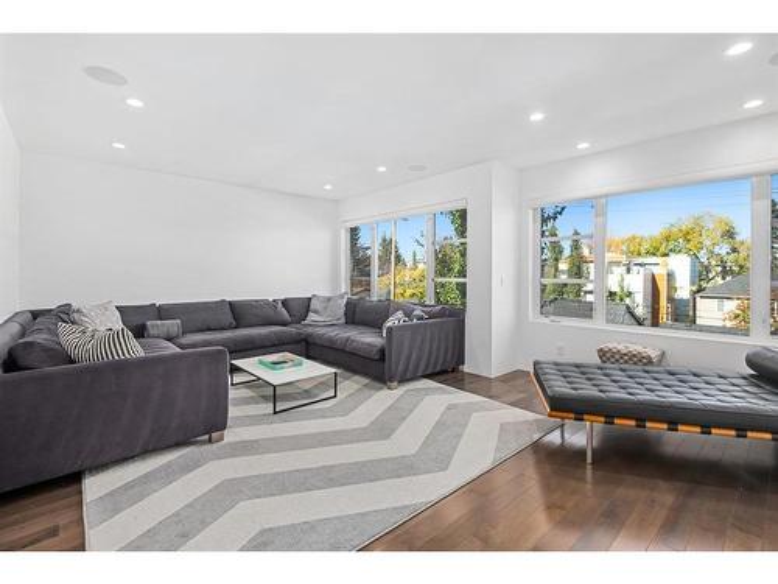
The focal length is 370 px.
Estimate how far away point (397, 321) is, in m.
4.137
